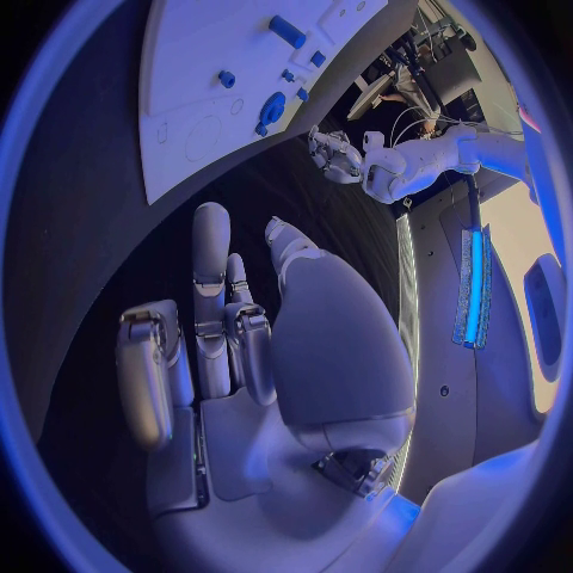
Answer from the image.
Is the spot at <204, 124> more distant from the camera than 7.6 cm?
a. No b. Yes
b
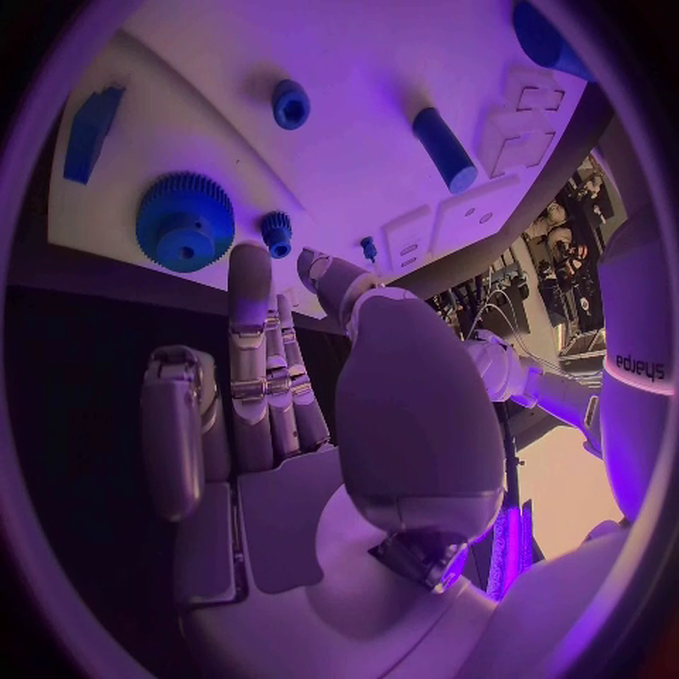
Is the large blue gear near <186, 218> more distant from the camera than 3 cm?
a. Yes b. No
a
